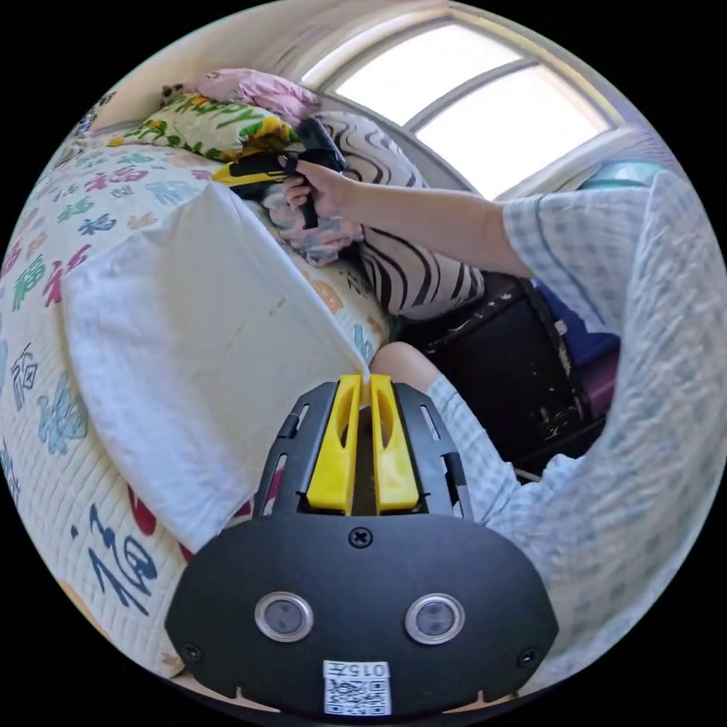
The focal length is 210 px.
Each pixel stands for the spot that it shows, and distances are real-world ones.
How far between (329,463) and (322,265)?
1.555ft

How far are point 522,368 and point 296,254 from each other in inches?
24.61

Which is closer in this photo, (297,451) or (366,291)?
(297,451)

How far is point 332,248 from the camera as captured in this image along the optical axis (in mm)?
435

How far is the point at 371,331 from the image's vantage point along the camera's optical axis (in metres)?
0.437

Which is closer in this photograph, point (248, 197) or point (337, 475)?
point (337, 475)

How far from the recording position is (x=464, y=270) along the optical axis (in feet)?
1.500

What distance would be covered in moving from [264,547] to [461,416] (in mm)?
313

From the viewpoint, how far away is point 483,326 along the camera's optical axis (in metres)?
0.468

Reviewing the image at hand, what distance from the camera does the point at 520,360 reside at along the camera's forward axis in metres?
0.471

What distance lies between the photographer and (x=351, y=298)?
453mm

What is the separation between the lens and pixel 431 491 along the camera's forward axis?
62 millimetres

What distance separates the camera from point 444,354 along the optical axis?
0.529m

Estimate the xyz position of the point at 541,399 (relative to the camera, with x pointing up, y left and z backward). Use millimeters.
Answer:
(-79, -513, -494)

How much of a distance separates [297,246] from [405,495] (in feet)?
1.663

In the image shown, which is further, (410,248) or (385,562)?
(410,248)

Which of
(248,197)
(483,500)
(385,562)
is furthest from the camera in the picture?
(248,197)

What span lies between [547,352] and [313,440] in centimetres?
59.9

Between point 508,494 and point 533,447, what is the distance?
488 millimetres

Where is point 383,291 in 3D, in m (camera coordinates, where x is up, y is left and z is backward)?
(0.189, -0.041, -0.479)

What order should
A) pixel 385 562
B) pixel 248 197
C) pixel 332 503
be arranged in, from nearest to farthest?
pixel 385 562, pixel 332 503, pixel 248 197

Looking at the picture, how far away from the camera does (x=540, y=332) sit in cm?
41.1

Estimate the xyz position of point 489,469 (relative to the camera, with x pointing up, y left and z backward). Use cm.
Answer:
(-13.2, -16.7, -24.3)
